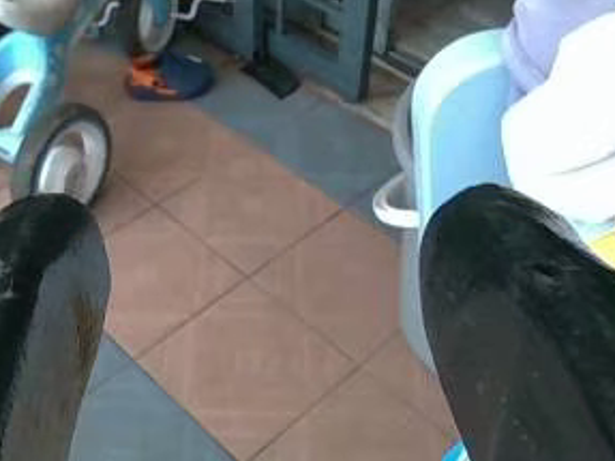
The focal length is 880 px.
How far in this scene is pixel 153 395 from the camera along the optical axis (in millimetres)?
996

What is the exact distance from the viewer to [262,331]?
105.9 centimetres

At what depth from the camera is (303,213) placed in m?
1.182

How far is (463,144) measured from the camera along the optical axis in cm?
38.9

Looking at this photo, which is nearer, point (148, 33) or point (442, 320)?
point (442, 320)

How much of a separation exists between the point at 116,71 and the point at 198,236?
0.375 m

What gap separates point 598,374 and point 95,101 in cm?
131.0

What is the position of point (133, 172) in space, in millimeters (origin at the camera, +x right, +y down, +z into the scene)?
(-247, -82, 1217)

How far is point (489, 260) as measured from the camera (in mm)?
87

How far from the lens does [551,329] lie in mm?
73

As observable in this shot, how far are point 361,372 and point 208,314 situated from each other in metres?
0.196

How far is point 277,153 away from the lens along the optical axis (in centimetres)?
125.4

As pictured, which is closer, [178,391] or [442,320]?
[442,320]

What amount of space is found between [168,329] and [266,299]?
0.421 ft

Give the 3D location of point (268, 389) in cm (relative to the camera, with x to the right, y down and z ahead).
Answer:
(-4.6, 18.1, 100.8)

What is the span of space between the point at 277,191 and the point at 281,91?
203 mm

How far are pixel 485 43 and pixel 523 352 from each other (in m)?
0.314

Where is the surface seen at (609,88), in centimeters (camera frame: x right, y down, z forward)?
(9.8, -4.7, 29.6)

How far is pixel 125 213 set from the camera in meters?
1.168

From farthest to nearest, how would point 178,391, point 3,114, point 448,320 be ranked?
point 3,114 → point 178,391 → point 448,320

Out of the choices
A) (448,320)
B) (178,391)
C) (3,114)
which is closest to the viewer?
(448,320)

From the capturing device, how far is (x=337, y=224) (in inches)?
46.21
